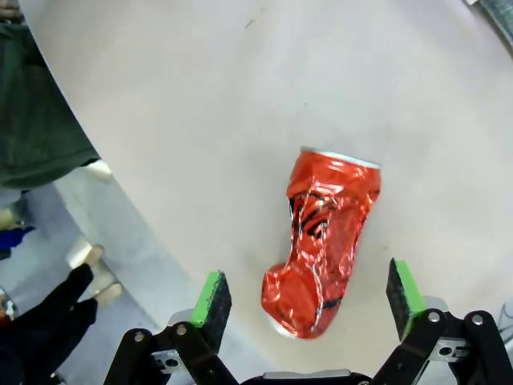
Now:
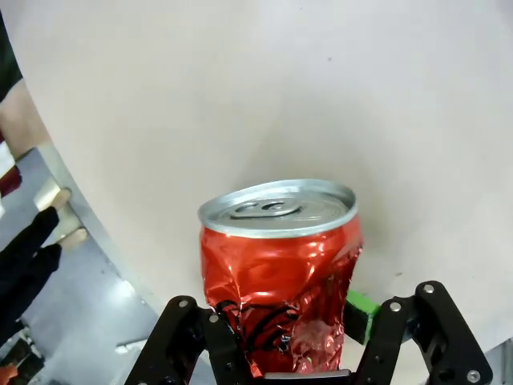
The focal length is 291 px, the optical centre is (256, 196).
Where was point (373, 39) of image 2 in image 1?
[332, 85]
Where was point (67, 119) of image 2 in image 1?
[130, 164]
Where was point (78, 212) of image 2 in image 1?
[112, 268]
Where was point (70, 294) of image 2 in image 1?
[107, 348]
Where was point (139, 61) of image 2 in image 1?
[182, 119]
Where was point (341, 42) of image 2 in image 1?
[311, 91]
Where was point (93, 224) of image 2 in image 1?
[128, 278]
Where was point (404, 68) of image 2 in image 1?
[356, 99]
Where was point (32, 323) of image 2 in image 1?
[69, 379]
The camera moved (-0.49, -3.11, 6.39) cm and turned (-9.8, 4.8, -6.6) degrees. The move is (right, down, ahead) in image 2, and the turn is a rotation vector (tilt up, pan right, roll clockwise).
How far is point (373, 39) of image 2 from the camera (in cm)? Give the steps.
Match in image 1: (332, 85)
Lens distortion: too large to triangulate
Depth ≈ 10.8 cm
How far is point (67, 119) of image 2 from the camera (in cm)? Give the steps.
Match in image 1: (130, 164)
Lens distortion: too large to triangulate
Depth ≈ 14.4 cm
